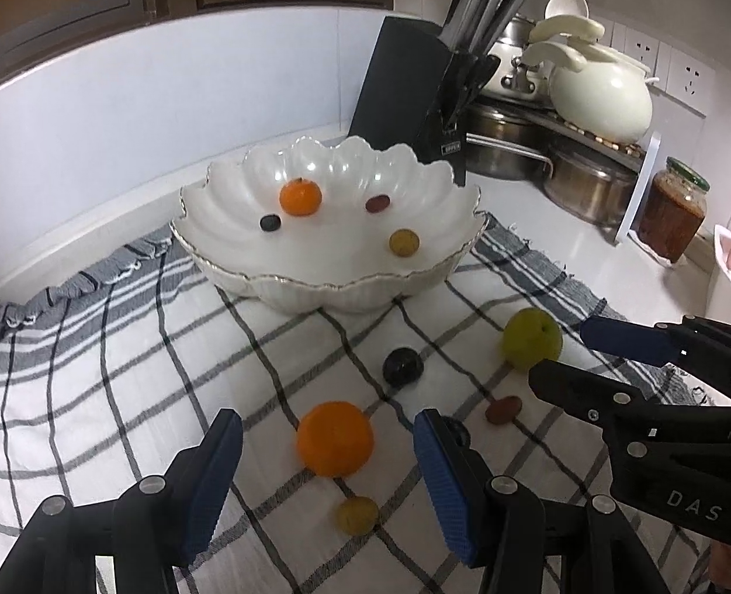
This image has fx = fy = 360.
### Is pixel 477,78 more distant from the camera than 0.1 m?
Yes.

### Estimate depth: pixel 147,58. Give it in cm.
26.8 cm, roughly.

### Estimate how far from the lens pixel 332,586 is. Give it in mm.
Close to 144 mm.

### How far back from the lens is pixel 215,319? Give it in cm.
About 27.9 cm from the camera.

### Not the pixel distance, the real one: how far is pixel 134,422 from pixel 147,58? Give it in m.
Best guess: 0.361 m.

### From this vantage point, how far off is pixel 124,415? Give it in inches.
Estimated at 8.1 in.

